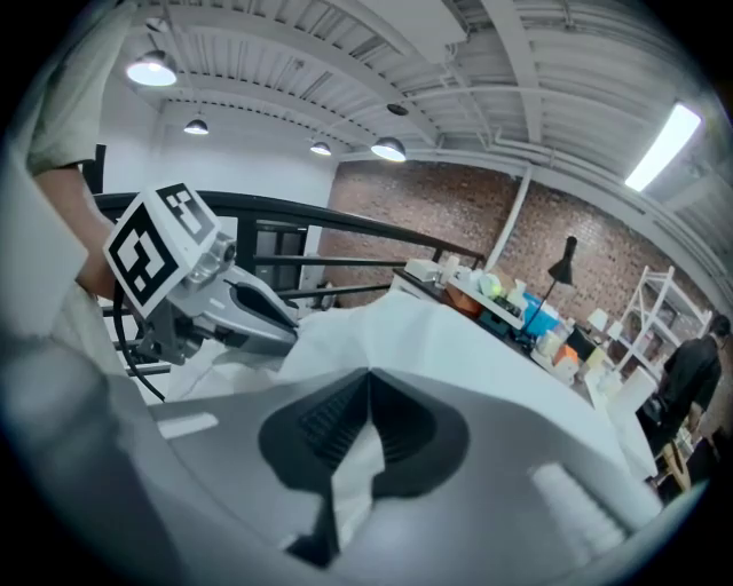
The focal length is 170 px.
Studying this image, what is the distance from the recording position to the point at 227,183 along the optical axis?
355.6cm

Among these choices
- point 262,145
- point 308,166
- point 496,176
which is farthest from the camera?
point 308,166

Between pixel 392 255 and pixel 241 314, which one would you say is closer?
pixel 241 314

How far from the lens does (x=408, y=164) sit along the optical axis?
336.9cm

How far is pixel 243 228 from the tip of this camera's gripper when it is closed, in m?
0.616

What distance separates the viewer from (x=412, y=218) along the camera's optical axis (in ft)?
11.214

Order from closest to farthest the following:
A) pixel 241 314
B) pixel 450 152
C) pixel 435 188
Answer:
pixel 241 314
pixel 450 152
pixel 435 188

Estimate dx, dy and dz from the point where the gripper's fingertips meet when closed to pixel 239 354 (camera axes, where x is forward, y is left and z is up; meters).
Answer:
(0.025, 0.113, -0.011)

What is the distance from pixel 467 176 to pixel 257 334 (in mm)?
3567

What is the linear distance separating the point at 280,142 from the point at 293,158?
0.647 meters

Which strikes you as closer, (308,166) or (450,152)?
(450,152)

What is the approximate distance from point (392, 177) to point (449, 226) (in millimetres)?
1975

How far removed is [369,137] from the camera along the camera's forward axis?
12.118 ft

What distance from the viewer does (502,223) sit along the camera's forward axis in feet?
7.182

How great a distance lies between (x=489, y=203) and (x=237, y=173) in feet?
19.758

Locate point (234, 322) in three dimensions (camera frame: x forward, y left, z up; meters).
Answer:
(0.118, 0.110, -0.030)

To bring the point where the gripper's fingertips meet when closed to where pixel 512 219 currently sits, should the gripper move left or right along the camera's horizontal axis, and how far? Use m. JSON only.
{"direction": "right", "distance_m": 2.079}

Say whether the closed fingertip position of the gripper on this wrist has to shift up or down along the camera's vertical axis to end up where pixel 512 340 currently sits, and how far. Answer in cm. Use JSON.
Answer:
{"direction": "down", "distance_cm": 18.6}

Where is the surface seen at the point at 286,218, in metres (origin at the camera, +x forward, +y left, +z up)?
(0.564, 0.295, 0.243)

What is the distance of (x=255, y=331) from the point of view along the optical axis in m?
0.131

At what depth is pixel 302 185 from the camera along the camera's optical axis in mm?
5024

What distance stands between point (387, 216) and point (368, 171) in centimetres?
170.6

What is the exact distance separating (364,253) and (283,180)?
137.61 inches

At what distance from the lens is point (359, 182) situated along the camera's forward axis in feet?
15.238

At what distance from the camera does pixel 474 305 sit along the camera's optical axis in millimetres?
723

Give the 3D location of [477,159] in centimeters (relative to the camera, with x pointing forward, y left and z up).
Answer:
(227.0, -185.5, 215.5)
